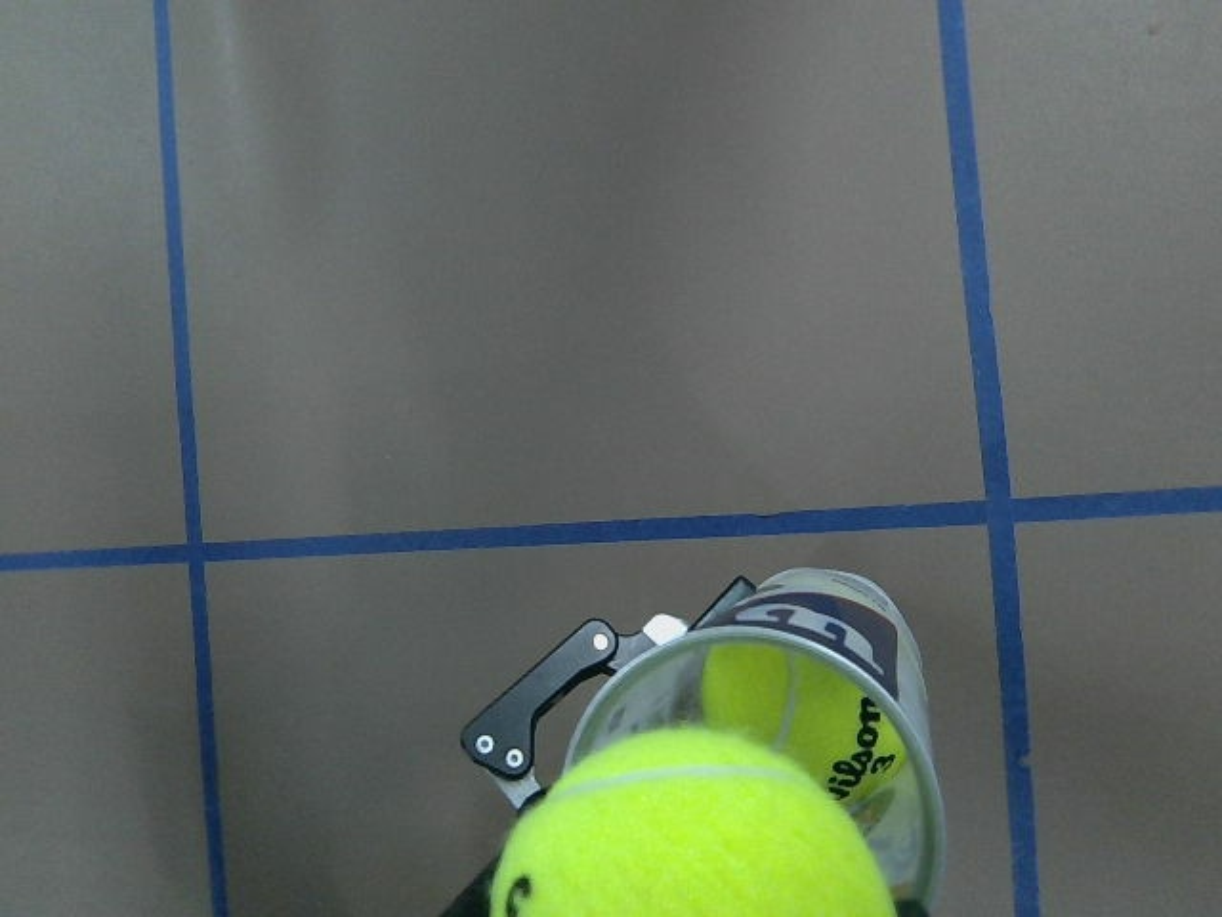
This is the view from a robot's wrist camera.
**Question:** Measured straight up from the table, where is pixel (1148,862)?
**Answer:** about 0.0 cm

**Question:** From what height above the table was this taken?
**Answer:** about 39.8 cm

